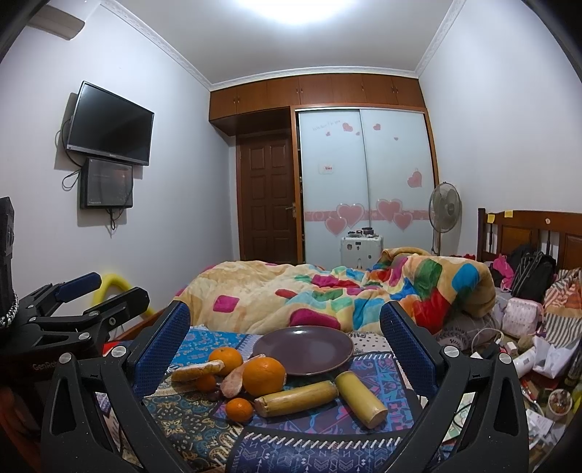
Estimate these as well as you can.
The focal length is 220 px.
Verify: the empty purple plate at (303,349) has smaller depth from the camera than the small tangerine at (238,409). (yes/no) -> No.
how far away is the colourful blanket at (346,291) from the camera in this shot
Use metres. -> 0.87
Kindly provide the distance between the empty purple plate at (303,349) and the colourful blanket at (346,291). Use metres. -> 0.50
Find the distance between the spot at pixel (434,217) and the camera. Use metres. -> 1.53
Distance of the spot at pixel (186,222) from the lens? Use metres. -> 2.02
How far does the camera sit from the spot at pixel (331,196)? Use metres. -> 2.23
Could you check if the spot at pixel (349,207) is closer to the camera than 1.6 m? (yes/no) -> No.
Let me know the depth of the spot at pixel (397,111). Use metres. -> 1.94
